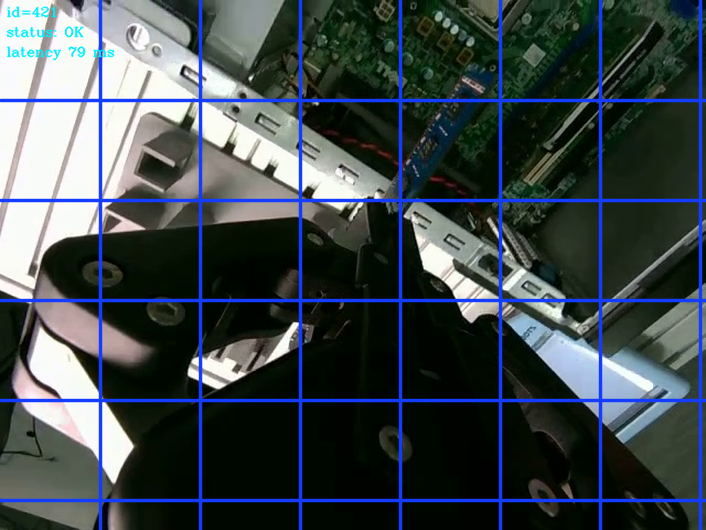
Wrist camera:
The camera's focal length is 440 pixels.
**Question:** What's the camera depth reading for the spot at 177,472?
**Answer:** 55 mm

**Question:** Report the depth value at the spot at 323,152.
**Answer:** 208 mm

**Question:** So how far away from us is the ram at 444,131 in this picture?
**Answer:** 151 mm

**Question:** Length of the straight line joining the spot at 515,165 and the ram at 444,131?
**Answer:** 171 mm

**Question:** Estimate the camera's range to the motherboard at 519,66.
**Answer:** 328 mm

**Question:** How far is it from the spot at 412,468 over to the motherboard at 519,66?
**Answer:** 338 mm

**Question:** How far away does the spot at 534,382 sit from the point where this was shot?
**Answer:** 108 mm

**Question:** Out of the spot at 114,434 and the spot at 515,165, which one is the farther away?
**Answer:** the spot at 515,165

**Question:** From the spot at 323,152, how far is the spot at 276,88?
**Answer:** 90 mm

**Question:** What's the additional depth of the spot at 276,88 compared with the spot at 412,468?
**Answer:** 205 mm

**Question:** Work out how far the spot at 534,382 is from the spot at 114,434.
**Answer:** 92 mm

